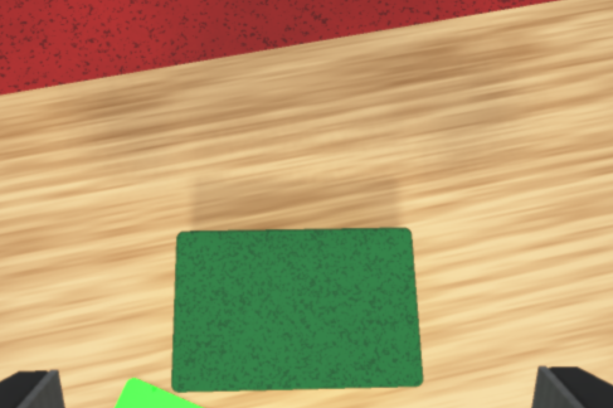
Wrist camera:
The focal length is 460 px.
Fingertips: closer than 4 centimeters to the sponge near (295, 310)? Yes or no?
No
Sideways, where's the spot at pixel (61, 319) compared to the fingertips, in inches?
Probably 3.9 inches to the left.
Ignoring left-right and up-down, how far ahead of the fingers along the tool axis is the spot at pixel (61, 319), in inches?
The spot at pixel (61, 319) is 3.3 inches ahead.
